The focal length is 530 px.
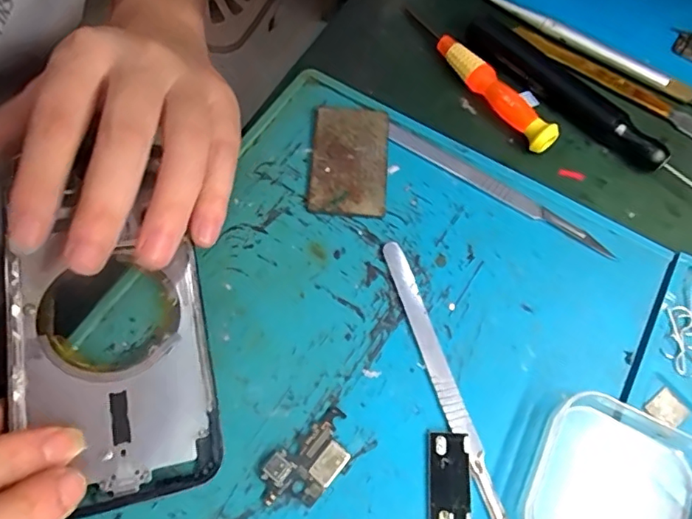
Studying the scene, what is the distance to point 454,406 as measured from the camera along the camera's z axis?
0.712ft

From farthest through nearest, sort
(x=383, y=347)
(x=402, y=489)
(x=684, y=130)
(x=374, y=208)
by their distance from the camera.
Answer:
(x=684, y=130), (x=374, y=208), (x=383, y=347), (x=402, y=489)

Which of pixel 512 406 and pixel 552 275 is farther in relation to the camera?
pixel 552 275

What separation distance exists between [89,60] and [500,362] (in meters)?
0.21

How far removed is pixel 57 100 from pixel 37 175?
3.0 cm

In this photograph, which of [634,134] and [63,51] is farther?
[634,134]

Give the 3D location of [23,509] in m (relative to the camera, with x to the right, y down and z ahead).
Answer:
(-0.098, 0.077, 0.163)

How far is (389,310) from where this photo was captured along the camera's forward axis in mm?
235

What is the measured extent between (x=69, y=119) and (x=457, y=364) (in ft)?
0.60

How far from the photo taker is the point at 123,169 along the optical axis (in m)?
0.20

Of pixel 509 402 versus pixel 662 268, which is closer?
pixel 509 402

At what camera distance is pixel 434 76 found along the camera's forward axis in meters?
0.30

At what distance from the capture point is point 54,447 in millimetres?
186

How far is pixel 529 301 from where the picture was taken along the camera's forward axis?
23.9 cm

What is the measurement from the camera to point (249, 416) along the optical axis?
0.699 ft

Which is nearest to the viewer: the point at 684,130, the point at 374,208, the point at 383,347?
the point at 383,347

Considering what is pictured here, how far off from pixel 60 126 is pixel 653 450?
26.0cm

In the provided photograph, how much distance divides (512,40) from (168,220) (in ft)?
0.68

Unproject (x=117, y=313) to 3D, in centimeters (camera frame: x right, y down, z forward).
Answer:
(-9.7, 2.3, 22.7)

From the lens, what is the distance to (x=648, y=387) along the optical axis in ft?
0.73

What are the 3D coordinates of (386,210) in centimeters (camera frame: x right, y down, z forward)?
(2.0, -2.3, 25.5)

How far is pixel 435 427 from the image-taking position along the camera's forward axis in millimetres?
213

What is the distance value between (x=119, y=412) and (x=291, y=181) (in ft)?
0.41
